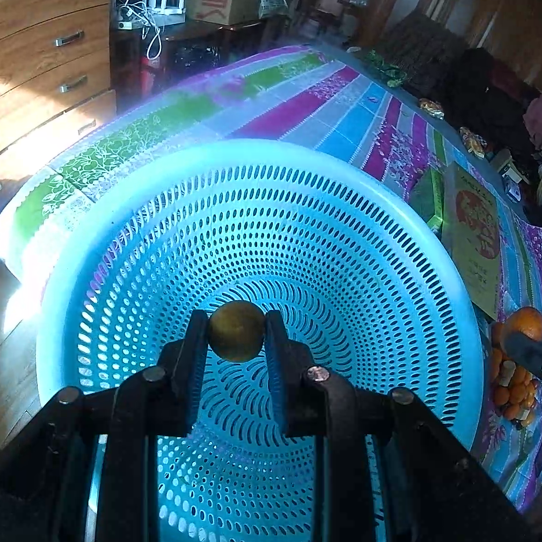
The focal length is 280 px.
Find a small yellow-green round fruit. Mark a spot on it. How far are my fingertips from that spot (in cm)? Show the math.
Where the fingertips would meet: at (231, 326), depth ≈ 13.1 cm
Small yellow-green round fruit: at (236, 337), depth ≈ 11.2 cm
Ahead = object depth - fingertip depth = 11.2 - 13.1 = -1.9 cm
Right of the fingertips ≈ 0.2 cm
Down from the fingertips ≈ 0.0 cm
Distance = √(ahead² + right² + down²) = √((-1.9)² + 0.2² + 0.0²) = 1.9 cm
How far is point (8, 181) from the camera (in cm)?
71.6
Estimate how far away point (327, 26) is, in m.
3.115
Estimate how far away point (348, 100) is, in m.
0.622
